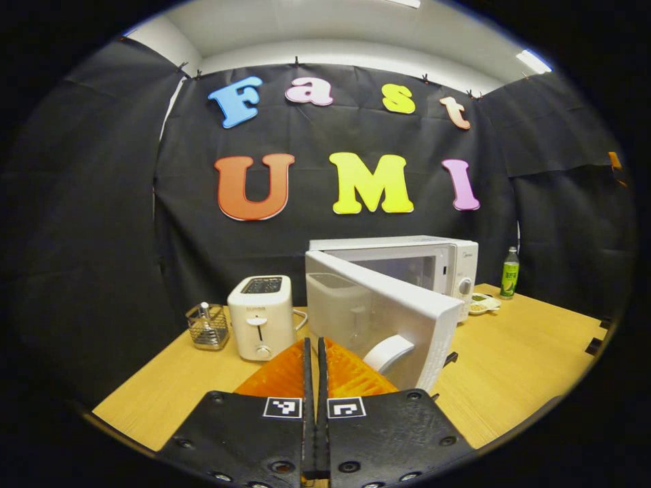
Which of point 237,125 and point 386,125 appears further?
point 386,125

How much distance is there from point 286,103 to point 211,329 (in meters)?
0.969

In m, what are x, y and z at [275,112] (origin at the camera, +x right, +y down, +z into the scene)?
(-0.203, -0.628, 0.737)

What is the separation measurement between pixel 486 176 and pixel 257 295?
1146mm

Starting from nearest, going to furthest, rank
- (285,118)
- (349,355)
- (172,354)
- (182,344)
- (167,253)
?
(349,355), (172,354), (182,344), (167,253), (285,118)

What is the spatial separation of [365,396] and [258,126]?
0.945 metres

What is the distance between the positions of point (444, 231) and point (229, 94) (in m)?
1.180

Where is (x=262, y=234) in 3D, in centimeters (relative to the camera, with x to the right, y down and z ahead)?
(-22.0, -3.7, 73.7)

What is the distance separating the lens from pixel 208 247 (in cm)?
69.0

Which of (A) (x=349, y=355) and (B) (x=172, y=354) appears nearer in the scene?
(A) (x=349, y=355)

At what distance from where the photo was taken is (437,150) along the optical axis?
821 mm

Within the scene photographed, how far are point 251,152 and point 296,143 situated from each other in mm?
181

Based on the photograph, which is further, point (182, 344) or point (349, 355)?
point (182, 344)

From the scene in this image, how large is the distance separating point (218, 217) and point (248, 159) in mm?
273

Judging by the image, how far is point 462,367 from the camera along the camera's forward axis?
0.939 feet

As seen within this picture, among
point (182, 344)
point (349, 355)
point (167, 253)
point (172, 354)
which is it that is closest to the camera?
point (349, 355)

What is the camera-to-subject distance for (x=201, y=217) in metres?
0.677

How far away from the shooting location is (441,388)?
0.797 feet

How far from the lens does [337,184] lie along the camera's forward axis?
31.06 inches

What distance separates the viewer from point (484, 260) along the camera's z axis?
0.826 meters

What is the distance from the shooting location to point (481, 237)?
2.693 ft

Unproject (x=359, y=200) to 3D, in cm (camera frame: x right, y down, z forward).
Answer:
(12.8, -18.6, 80.2)

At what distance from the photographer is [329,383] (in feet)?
0.280
